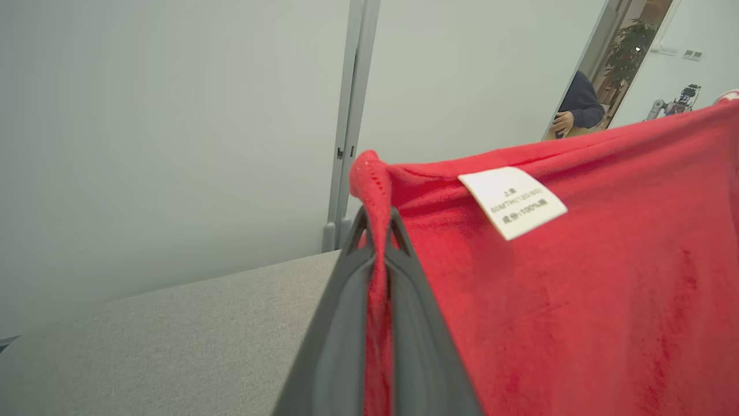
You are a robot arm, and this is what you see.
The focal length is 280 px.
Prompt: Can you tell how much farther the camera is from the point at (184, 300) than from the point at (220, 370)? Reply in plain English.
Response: Depth-wise, the point at (184, 300) exceeds the point at (220, 370) by 6.2 cm.

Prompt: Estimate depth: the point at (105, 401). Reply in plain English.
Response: The distance from the camera to the point at (105, 401) comes out to 28.3 cm.

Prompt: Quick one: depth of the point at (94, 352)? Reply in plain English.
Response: The camera sees the point at (94, 352) at a depth of 31.8 cm.

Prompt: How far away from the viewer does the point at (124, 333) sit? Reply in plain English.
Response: The depth of the point at (124, 333) is 34.3 cm.

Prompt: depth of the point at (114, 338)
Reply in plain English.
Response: The point at (114, 338) is at a depth of 33.5 cm.

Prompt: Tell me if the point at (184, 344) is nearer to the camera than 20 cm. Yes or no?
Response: No.

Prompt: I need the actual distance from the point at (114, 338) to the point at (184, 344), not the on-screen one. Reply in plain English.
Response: The point at (114, 338) and the point at (184, 344) are 8.7 cm apart.

